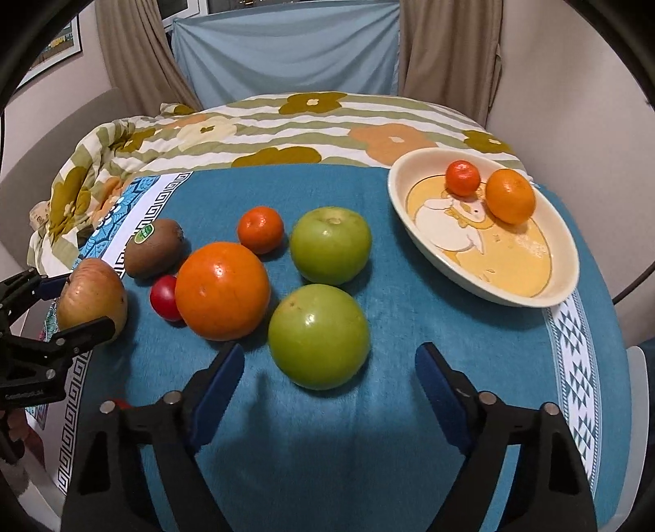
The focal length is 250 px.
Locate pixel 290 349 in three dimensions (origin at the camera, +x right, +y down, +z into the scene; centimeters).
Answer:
(-1.7, 3.1, 11.0)

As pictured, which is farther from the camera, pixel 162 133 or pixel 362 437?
pixel 162 133

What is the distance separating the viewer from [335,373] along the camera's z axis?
0.11 meters

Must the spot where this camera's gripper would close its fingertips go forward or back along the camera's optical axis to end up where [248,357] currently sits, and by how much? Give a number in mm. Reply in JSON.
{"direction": "forward", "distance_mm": 19}

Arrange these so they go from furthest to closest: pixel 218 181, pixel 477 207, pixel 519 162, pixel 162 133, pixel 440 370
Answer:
pixel 162 133
pixel 519 162
pixel 218 181
pixel 477 207
pixel 440 370

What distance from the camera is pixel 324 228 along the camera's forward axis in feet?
0.47

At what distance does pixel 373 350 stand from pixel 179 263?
17.4cm

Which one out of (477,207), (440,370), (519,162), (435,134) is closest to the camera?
(440,370)

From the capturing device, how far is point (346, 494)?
0.329ft

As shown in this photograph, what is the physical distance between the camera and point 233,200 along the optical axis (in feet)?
0.79

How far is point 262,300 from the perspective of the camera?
138 mm

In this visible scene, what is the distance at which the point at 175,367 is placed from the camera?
143 millimetres

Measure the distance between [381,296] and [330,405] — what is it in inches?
3.13

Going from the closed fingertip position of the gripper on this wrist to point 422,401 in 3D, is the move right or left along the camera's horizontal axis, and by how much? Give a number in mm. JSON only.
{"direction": "right", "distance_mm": 54}

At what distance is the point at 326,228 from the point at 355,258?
0.079 feet

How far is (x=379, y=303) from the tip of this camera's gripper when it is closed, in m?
0.06

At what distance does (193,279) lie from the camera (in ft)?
0.41

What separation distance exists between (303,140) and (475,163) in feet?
1.86

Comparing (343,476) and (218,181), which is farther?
(218,181)

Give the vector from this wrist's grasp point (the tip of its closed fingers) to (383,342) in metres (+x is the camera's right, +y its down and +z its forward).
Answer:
(0.033, 0.002, 0.022)

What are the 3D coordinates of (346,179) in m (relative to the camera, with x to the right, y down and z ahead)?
(0.020, -0.108, 0.254)

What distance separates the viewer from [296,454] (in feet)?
0.38

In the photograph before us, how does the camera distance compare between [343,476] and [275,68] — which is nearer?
[343,476]

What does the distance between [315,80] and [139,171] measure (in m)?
1.04

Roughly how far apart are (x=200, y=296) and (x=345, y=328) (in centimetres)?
7.8

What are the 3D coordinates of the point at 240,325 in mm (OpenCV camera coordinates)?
(-48, 25, 131)

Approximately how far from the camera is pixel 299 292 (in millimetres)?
119
